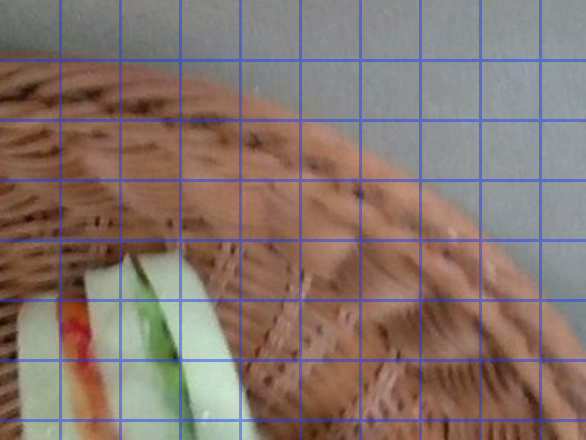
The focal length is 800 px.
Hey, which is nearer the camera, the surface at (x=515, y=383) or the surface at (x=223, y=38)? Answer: The surface at (x=515, y=383).
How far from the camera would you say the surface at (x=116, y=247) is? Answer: 8.4 in.
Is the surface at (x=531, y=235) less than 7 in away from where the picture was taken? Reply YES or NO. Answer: NO.
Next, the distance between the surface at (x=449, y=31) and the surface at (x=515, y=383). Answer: 3.8 in.
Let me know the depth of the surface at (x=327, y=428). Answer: 8.6 in.
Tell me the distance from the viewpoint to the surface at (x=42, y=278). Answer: 8.5 in.
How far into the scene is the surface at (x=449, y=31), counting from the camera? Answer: 8.6 in.
